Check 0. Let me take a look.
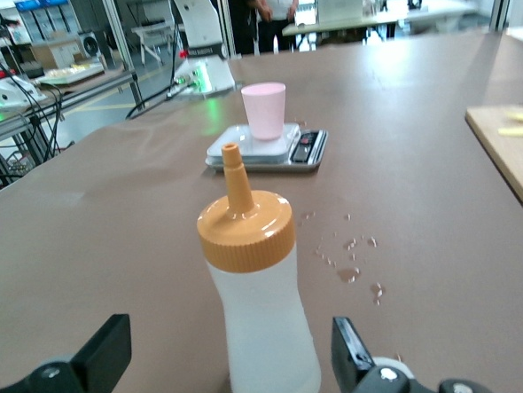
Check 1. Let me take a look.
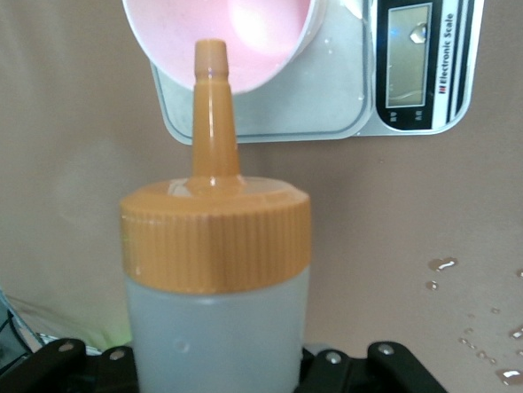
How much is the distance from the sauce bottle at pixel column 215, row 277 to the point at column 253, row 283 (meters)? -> 0.008 m
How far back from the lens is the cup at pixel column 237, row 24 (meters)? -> 0.209 m
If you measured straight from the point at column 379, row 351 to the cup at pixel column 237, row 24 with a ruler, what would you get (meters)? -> 0.192 m
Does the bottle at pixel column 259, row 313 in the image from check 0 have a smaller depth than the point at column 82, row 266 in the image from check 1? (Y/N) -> Y
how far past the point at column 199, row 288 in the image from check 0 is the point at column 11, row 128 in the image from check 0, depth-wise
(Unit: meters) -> 0.935 m
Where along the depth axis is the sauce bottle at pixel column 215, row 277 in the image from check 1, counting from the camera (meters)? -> 0.067 m
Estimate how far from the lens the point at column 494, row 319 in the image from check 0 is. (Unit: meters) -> 0.291 m
